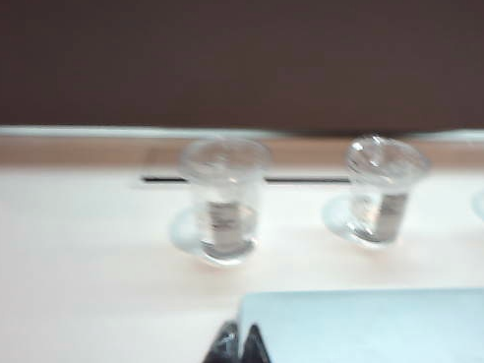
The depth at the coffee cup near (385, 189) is 18 in.
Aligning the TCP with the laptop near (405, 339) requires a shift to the right.
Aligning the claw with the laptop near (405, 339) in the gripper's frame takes 4 in to the right and 10 in down.
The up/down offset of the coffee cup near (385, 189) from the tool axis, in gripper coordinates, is 7 in down.
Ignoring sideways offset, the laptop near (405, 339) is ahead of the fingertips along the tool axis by 8 in.
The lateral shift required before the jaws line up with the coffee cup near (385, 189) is 4 in to the right.
